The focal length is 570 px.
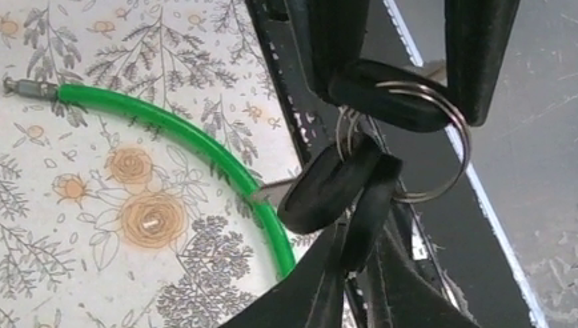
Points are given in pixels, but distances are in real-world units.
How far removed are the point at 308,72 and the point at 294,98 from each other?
0.35 m

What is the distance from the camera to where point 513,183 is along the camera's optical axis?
0.45 m

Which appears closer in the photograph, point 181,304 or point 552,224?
point 181,304

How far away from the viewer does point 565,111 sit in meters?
0.50

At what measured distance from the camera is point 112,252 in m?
0.37

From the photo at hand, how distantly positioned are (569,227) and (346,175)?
398mm

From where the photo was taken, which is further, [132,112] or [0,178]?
[132,112]

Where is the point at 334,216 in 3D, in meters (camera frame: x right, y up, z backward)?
(0.009, -0.010, -0.107)

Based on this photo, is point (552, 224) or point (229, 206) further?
point (552, 224)

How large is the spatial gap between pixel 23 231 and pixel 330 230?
0.958ft

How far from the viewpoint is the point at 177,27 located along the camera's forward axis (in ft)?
1.51

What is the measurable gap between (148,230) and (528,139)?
31.4 cm

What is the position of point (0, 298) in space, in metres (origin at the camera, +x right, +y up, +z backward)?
(-0.161, -0.076, -0.347)

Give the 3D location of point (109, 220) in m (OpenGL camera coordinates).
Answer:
(-0.111, -0.036, -0.378)

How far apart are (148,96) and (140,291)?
0.466ft

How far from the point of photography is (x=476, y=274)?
401 mm

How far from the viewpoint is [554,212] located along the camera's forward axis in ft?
1.44

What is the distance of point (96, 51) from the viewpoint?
437 mm

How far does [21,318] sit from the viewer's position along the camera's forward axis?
34.3cm

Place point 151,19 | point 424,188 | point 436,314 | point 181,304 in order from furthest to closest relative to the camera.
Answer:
point 151,19 > point 424,188 > point 181,304 > point 436,314

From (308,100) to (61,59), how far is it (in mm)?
178

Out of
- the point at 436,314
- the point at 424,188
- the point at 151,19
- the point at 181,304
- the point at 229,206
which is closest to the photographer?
the point at 436,314

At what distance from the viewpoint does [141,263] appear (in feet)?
1.21
